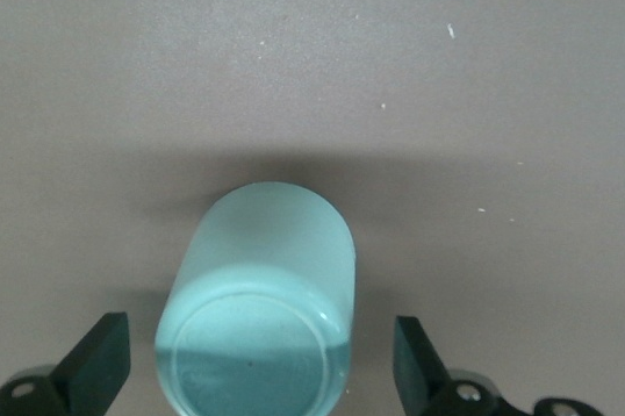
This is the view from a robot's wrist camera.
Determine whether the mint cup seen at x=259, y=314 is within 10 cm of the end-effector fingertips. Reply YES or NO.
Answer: YES.
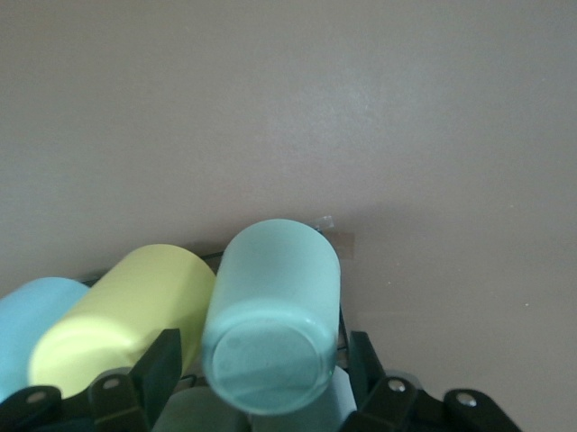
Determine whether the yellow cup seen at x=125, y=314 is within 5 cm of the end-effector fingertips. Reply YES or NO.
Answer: NO.
